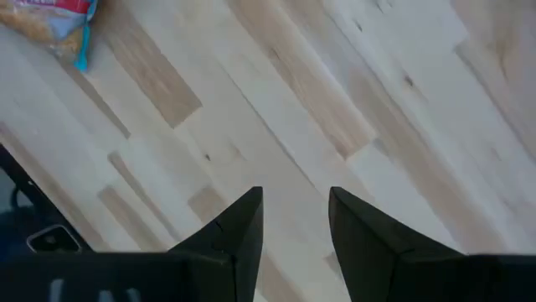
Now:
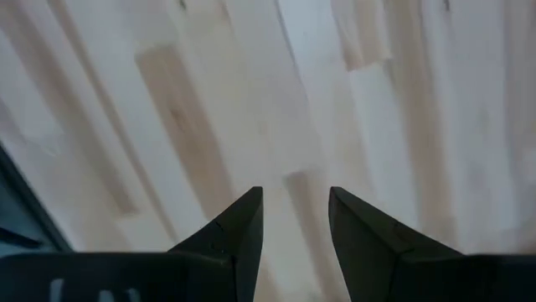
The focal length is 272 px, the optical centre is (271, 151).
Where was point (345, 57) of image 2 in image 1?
[338, 151]
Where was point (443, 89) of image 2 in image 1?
[439, 144]
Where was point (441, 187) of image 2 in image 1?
[483, 229]
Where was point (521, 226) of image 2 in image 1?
out of view
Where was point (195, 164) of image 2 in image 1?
hidden
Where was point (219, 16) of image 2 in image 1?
[234, 157]
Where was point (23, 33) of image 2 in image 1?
[123, 210]
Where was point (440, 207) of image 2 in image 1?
[493, 248]
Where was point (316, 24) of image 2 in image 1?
[305, 137]
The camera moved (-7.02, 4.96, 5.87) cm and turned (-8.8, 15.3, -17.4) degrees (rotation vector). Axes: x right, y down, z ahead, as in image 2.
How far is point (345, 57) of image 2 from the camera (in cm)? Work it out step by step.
Same point in image 1: (338, 151)
Lens distortion: small
With the camera's turn undone = (338, 151) rotated by (8.8, -15.3, 17.4) degrees = (269, 119)
Parallax in x = 269 - 345 = -76 px
Pixels from centre = 269 - 271 = -2 px
Depth = (focal length × move right - pixels from centre × move ahead) / parallax = (272 × (-7.02) - (-2) × 5.87) / (-76) = (-1909.44 - (-11.74)) / (-76) = -1897.7 / (-76) = 25.0 cm
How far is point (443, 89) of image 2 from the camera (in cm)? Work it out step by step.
Same point in image 1: (439, 144)
Lens distortion: small
With the camera's turn undone = (439, 144) rotated by (8.8, -15.3, 17.4) degrees = (353, 140)
Parallax in x = 353 - 443 = -90 px
Pixels from centre = 353 - 271 = 82 px
Depth = (focal length × move right - pixels from centre × move ahead) / parallax = (272 × (-7.02) - 82 × 5.87) / (-90) = (-1909.44 - 481.34) / (-90) = -2390.78 / (-90) = 26.6 cm
